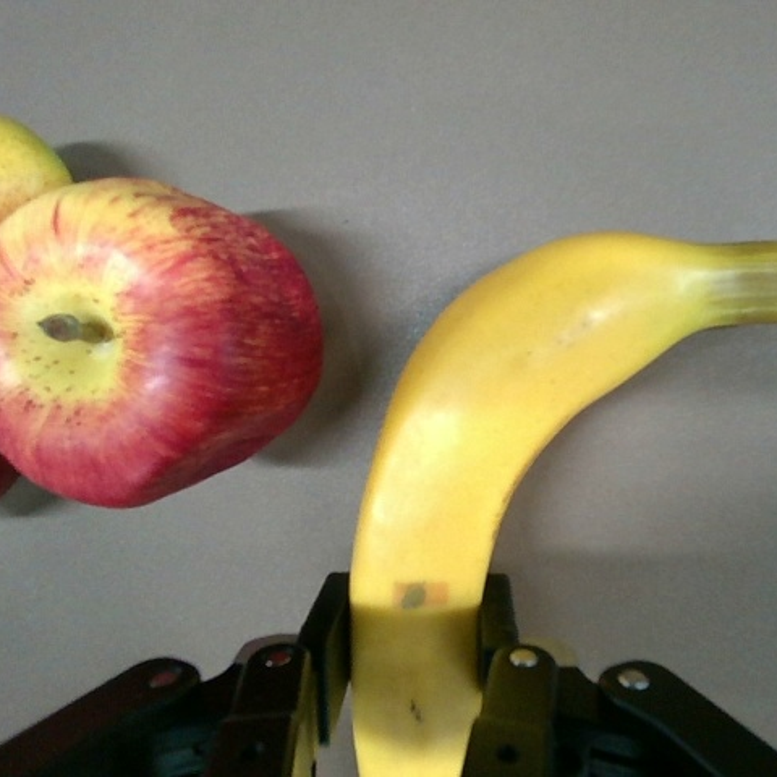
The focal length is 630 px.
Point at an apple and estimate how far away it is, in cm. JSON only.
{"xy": [143, 339], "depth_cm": 11.8}
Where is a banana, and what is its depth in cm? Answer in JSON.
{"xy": [564, 322], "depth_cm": 13.1}
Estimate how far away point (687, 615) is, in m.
0.164
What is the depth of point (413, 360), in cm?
14.4
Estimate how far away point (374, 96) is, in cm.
16.9
